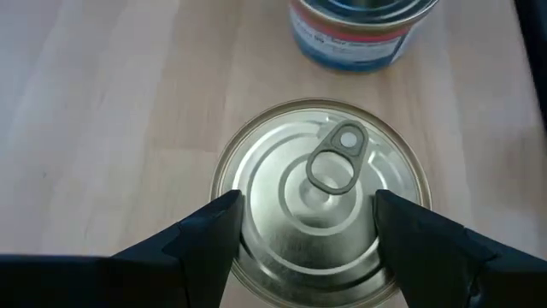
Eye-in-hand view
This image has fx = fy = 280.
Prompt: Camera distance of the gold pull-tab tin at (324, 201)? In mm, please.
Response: 106 millimeters.

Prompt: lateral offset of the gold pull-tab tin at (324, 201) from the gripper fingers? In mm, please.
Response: 8 millimeters right.

